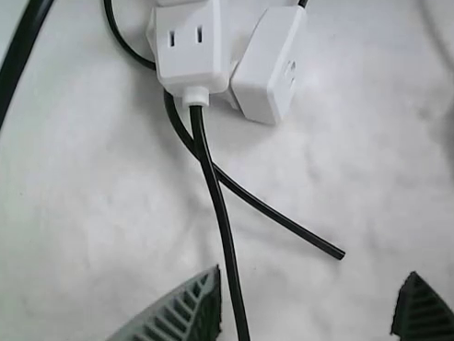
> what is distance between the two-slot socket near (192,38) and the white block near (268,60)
~32 mm
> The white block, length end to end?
Looks like 49 mm.
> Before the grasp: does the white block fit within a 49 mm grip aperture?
Yes.
